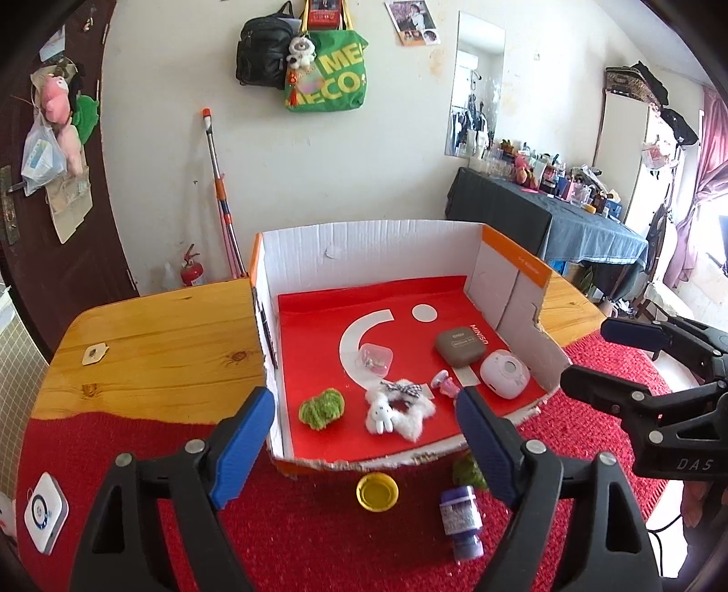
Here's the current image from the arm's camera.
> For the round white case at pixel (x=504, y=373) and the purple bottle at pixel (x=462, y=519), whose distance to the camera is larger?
round white case
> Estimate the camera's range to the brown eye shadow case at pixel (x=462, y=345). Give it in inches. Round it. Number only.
11
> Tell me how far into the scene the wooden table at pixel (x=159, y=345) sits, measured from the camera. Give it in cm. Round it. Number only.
28
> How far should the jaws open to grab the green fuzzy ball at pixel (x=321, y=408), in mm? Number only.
25
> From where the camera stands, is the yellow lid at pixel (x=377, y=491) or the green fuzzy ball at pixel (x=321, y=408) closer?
yellow lid
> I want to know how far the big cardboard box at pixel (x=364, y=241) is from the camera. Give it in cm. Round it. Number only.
30
